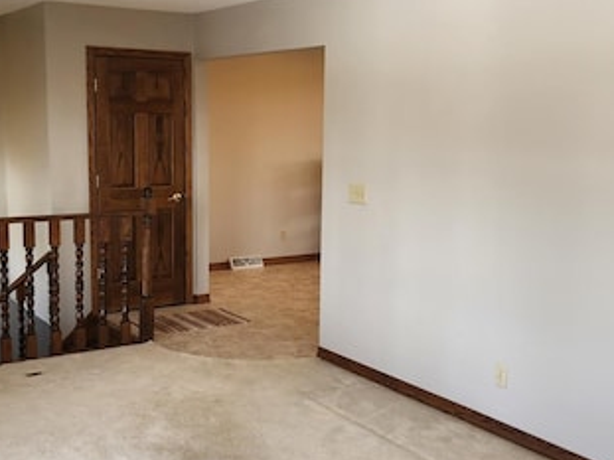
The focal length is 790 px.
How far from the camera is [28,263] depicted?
4.92m

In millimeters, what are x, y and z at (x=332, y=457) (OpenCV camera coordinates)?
(111, 1007, 3507)

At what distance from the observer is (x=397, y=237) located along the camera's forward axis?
4.38m

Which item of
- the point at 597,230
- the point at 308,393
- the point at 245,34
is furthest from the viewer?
the point at 245,34

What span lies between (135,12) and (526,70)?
3.33 metres

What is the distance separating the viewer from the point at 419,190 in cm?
421

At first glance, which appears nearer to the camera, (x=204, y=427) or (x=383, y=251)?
(x=204, y=427)

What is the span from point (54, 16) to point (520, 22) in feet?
11.2

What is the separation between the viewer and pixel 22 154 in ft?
20.6

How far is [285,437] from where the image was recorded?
146 inches

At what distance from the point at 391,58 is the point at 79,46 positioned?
8.33ft

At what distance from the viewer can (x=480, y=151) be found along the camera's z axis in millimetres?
3844

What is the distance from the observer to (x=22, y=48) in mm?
6020

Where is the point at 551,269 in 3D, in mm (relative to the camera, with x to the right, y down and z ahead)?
(1068, 174, 3531)

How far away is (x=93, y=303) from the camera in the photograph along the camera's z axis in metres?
5.71

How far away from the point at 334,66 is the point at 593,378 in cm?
231

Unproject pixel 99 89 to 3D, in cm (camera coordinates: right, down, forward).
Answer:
(-154, -104, 582)

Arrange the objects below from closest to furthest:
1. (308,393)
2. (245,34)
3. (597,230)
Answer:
(597,230), (308,393), (245,34)

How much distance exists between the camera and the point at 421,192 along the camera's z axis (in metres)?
4.20

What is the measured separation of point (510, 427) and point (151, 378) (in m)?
2.00

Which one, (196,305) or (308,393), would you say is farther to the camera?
(196,305)

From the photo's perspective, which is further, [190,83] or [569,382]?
[190,83]

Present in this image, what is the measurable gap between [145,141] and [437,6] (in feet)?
9.37
